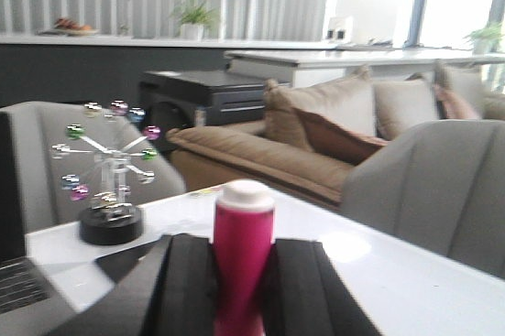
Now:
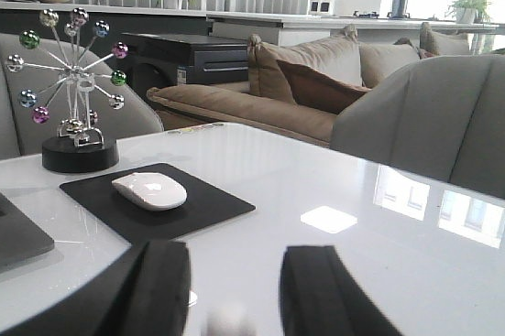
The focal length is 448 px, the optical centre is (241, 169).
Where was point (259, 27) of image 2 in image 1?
[276, 66]
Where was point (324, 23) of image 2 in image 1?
[339, 61]
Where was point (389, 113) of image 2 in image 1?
[397, 175]
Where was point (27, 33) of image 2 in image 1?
[70, 127]
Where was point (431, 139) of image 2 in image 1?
[436, 202]
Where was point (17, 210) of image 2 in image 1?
[59, 289]
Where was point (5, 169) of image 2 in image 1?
[46, 241]
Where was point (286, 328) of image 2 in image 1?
on the gripper
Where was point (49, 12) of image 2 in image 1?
[89, 105]
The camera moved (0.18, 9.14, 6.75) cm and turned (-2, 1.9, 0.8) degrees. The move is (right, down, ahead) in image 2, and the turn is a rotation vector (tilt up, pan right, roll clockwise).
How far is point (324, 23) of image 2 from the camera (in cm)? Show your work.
Same point in image 1: (339, 61)
Lens distortion: small
Without the rotation = (339, 61) rotated by (2, -1.9, -0.8) degrees = (323, 44)
Parallax in y = 44 - 23 = 21 px
Pixels from centre = 44 - 169 = -125 px
Depth = (focal length × move down - pixels from centre × move ahead) / parallax = (448 × 9.14 - (-125) × 6.75) / 21 = (4094.72 - (-843.75)) / 21 = 4938.47 / 21 = 235.2 cm
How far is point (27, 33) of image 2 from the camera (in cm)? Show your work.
Same point in image 1: (70, 127)
Lens distortion: small
Without the rotation = (70, 127) rotated by (2, -1.9, -0.8) degrees = (51, 113)
Parallax in y = 113 - 33 = 80 px
Pixels from centre = 113 - 169 = -56 px
Depth = (focal length × move down - pixels from centre × move ahead) / parallax = (448 × 9.14 - (-56) × 6.75) / 80 = (4094.72 - (-378)) / 80 = 4472.72 / 80 = 55.9 cm
